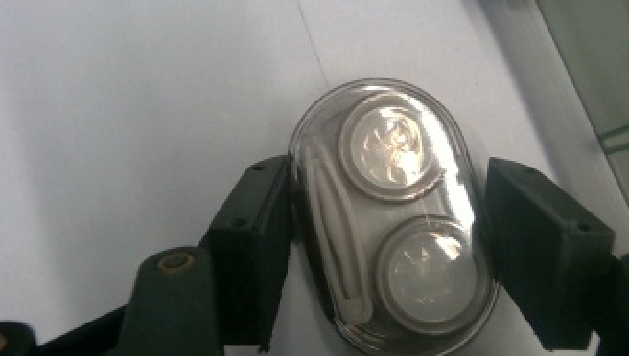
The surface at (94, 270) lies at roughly 11.5 cm from the camera.
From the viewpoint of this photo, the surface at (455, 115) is 10.9 cm away.
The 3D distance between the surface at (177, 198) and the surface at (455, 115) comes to 7.8 cm.
